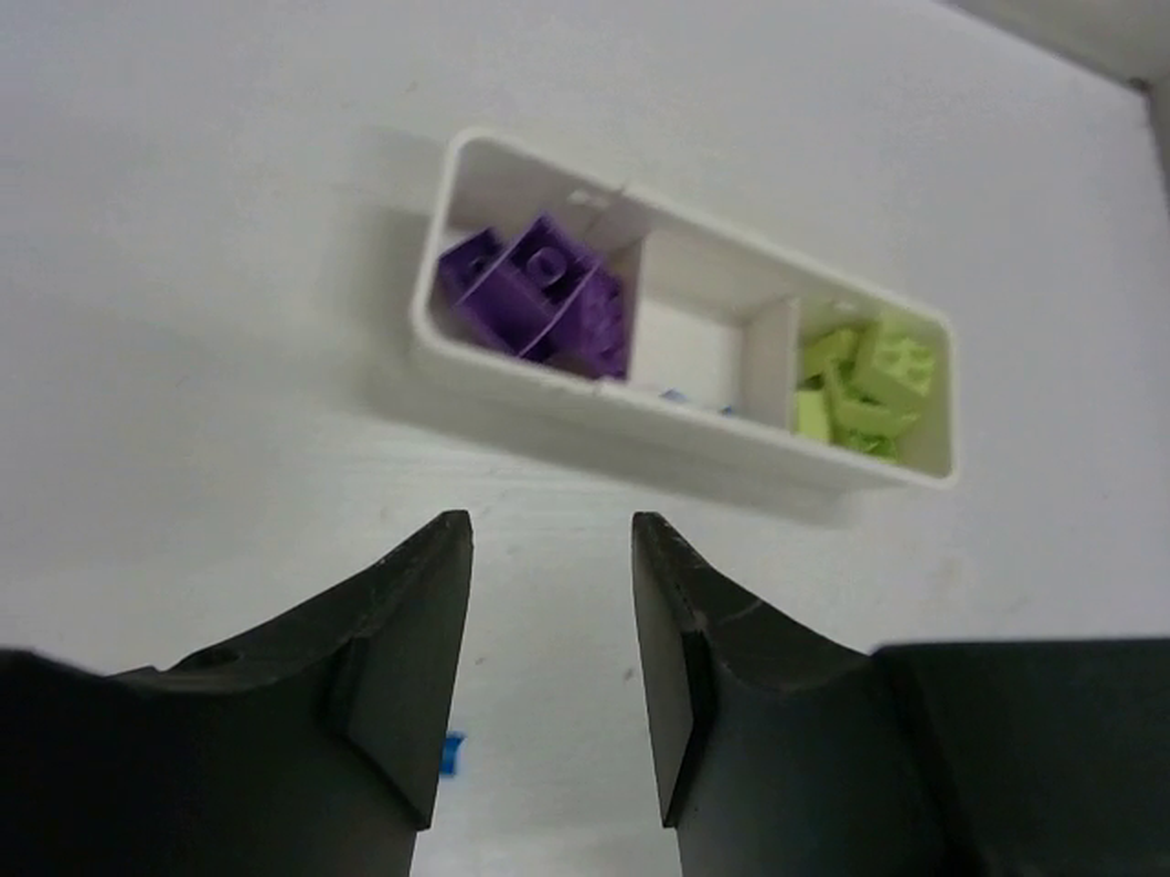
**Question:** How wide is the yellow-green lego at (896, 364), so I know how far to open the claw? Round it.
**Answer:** 4 cm

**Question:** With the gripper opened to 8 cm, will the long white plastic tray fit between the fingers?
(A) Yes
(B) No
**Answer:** B

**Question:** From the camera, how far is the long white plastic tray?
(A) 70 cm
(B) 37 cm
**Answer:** B

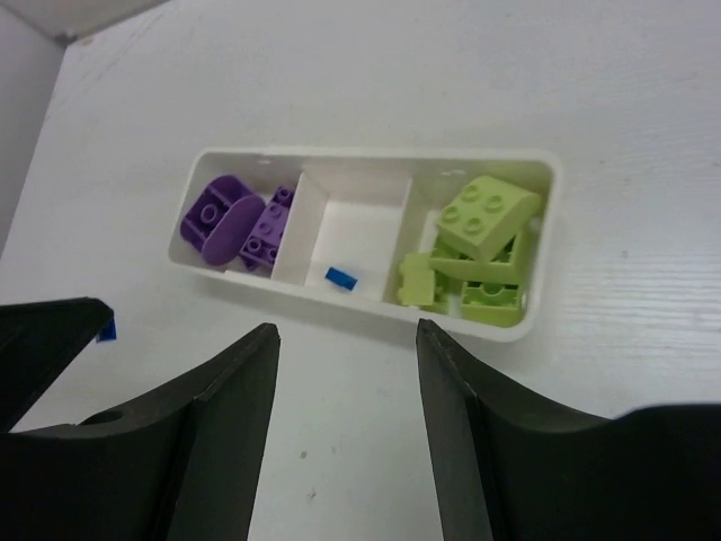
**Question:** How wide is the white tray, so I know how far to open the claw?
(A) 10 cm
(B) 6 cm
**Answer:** A

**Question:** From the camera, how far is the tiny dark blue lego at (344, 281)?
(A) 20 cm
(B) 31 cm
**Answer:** B

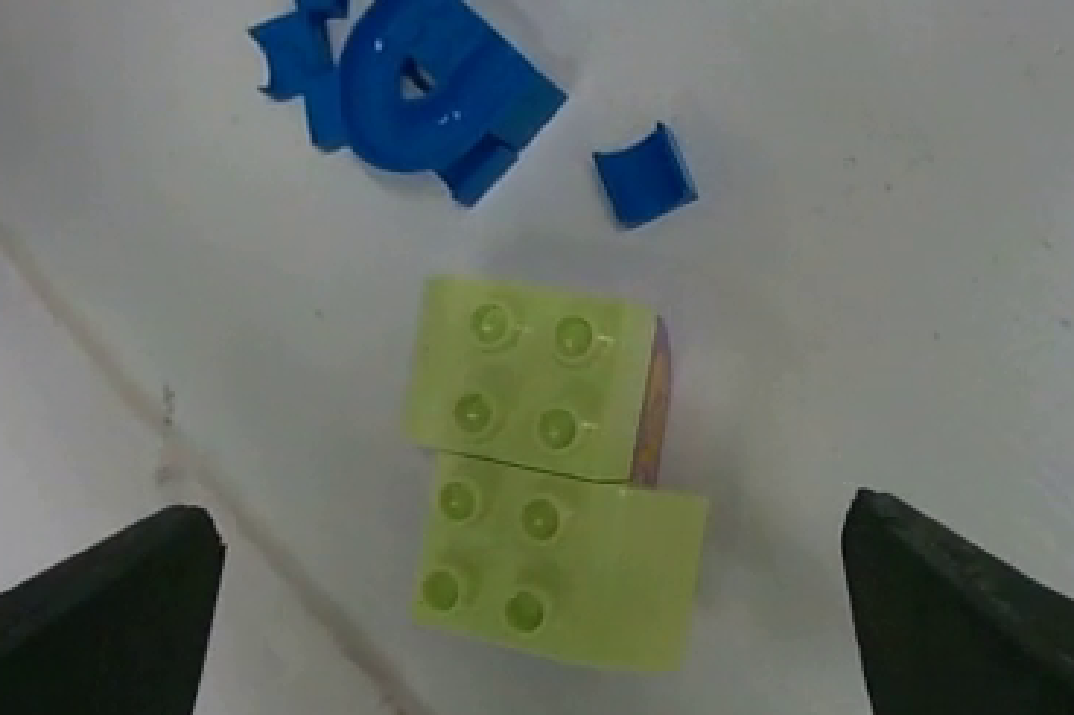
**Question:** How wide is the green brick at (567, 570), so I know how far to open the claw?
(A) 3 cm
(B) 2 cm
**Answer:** A

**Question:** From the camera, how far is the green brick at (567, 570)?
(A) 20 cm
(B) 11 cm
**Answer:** A

